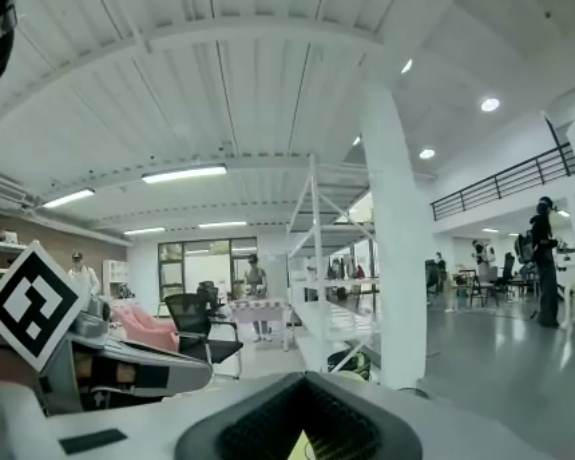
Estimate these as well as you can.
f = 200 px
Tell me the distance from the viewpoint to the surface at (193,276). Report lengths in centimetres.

549.2 centimetres

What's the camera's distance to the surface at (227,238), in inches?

224.4 inches

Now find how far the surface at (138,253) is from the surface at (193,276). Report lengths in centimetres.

201.1 centimetres

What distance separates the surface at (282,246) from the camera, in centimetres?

568.8 centimetres

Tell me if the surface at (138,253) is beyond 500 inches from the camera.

nope

